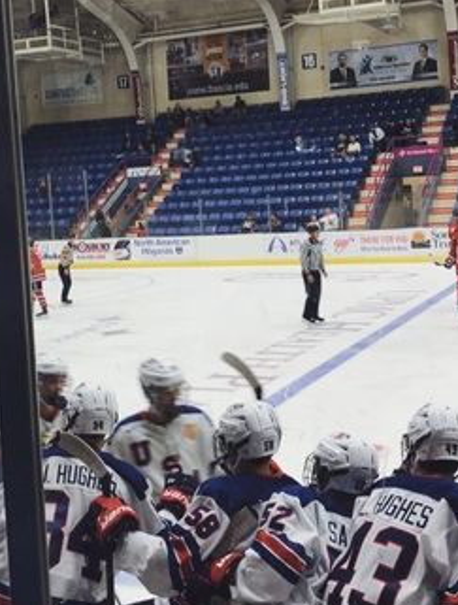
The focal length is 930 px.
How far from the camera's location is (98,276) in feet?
16.7

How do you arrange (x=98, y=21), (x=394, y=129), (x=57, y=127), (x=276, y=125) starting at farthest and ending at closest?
(x=276, y=125) > (x=394, y=129) > (x=98, y=21) > (x=57, y=127)

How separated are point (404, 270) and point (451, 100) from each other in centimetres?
513

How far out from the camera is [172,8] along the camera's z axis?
3275 mm

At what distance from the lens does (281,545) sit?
1599 mm

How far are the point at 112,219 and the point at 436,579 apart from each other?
2147 millimetres

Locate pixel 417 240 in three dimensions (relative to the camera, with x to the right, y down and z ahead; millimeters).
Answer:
(1072, -357, 5339)

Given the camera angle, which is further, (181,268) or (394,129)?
(181,268)

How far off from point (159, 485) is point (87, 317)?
4.61m

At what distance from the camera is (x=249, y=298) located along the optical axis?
9.30 metres

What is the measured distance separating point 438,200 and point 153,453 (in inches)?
94.2

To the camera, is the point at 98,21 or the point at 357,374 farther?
the point at 357,374

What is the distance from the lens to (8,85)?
1264mm

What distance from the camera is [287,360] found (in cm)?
638

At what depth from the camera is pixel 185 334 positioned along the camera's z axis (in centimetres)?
754

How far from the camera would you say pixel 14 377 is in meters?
1.28

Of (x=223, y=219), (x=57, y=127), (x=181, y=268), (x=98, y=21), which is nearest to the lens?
(x=57, y=127)

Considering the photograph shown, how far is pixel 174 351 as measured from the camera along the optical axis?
22.4ft

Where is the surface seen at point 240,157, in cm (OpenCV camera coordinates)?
(7, -84, 540)

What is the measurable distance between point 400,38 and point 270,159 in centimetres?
206

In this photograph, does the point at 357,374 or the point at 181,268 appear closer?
the point at 357,374

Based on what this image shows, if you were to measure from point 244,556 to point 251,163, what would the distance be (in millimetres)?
4026

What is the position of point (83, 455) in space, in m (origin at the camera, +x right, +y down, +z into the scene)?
(-0.26, 0.27, 1.67)
